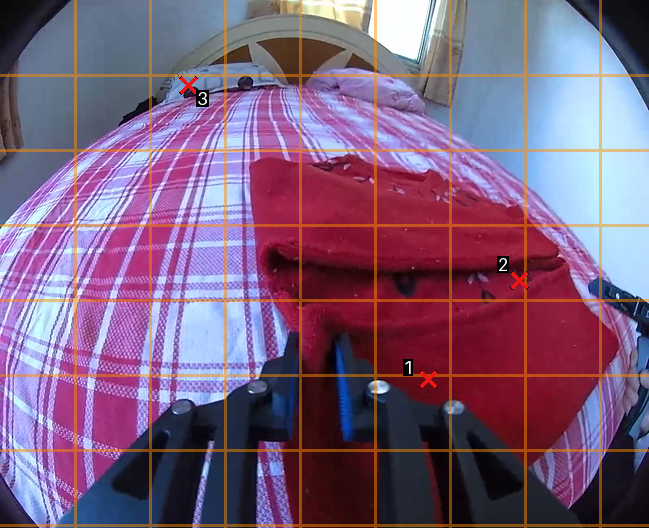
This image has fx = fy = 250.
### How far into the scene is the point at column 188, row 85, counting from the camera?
78.9 centimetres

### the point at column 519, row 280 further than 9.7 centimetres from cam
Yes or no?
yes

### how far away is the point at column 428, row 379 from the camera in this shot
12.6 centimetres

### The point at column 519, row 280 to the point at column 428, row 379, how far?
17.9 centimetres

